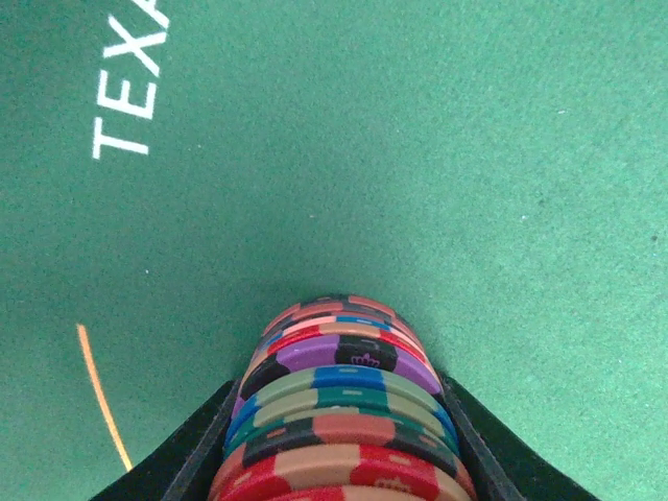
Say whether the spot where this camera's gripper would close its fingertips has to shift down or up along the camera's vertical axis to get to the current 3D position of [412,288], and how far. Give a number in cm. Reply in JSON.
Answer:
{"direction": "up", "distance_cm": 2.7}

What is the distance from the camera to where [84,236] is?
0.083 m

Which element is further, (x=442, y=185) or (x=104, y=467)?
(x=104, y=467)

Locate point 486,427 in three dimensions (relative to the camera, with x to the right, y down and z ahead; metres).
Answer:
(0.025, 0.029, 0.069)

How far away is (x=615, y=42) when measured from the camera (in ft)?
0.233

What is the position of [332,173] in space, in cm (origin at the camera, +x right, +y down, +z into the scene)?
(-0.1, -1.5, 7.9)

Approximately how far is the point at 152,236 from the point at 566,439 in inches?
4.19

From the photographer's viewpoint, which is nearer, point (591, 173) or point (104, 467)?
point (591, 173)

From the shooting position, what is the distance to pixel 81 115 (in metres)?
0.075

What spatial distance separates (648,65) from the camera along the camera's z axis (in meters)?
0.072

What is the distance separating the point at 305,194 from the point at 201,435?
47mm

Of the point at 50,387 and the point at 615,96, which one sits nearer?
the point at 615,96

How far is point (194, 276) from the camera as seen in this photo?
8.6 cm

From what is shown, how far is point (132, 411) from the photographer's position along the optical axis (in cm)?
9.7

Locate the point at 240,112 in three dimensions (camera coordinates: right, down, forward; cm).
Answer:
(-1.8, -2.6, 7.5)

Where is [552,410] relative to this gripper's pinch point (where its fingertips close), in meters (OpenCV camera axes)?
(0.050, 0.002, 0.001)

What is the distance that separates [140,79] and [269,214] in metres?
0.033

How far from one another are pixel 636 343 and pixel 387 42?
8.3cm

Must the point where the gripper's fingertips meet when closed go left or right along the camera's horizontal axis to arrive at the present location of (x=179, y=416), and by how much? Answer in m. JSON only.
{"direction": "left", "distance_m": 0.039}

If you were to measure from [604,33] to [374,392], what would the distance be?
7.3 cm

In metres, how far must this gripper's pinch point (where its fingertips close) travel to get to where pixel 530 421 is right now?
0.046

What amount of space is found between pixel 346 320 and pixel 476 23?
0.189 feet

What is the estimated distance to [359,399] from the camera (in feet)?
0.206

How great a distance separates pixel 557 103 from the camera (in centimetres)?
7.4

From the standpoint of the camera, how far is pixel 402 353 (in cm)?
7.5
